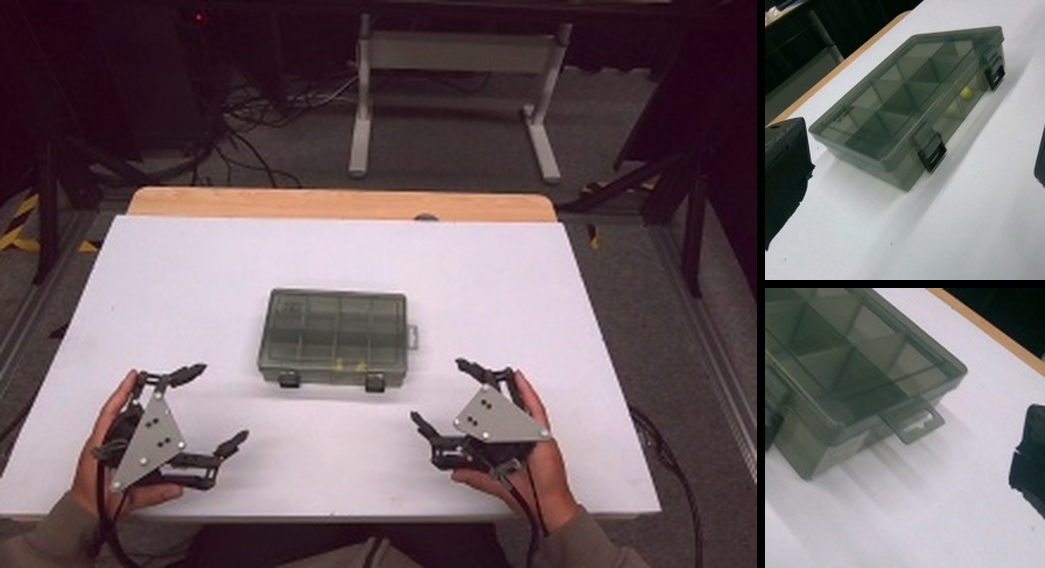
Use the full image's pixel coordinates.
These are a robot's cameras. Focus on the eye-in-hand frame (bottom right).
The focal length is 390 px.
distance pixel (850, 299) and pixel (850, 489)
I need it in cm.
14.8 cm

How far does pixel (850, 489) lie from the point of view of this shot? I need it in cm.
21.4 cm

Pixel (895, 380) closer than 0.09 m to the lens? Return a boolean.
false

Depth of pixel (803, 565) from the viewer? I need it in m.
0.171 m

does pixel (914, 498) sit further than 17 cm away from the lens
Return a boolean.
true

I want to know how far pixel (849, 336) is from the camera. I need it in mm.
310 mm

